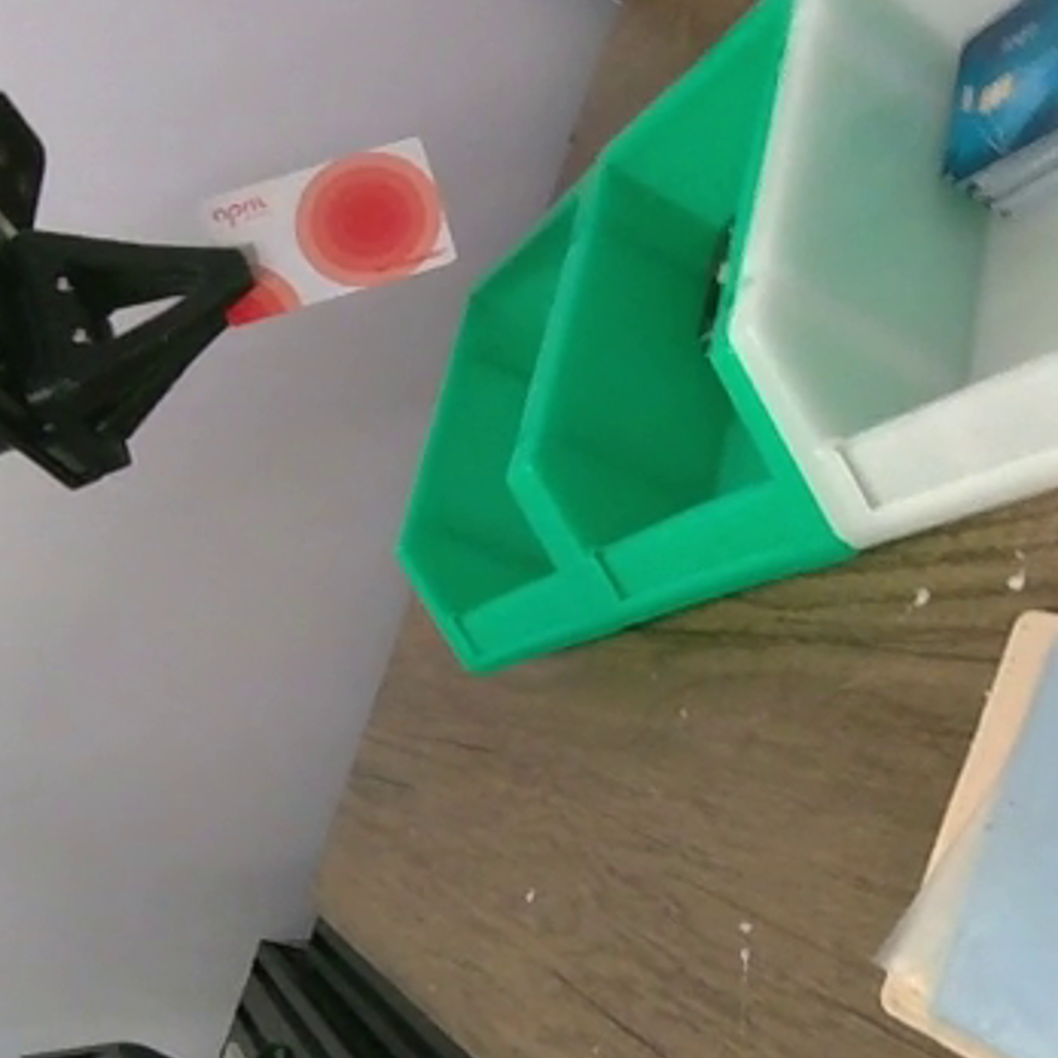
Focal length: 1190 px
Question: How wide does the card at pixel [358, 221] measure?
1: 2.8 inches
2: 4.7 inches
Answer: 1

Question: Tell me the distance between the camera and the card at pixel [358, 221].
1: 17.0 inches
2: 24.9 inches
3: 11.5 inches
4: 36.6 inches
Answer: 1

